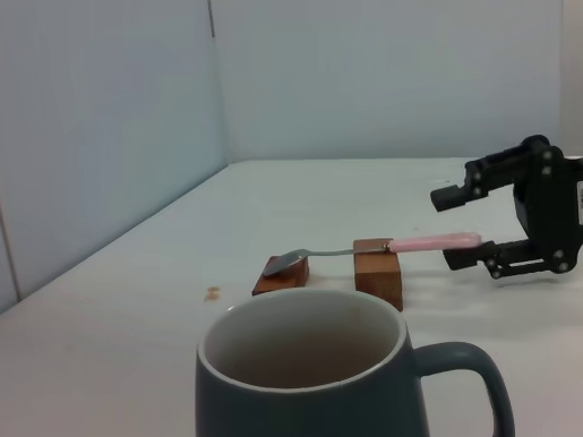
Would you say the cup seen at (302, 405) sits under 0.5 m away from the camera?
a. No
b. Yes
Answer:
b.
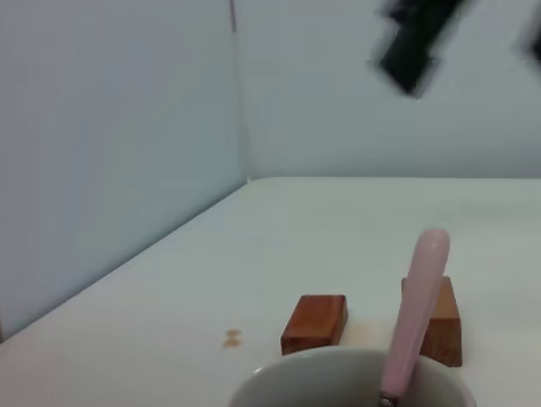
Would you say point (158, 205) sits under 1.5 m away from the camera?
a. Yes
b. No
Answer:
a.
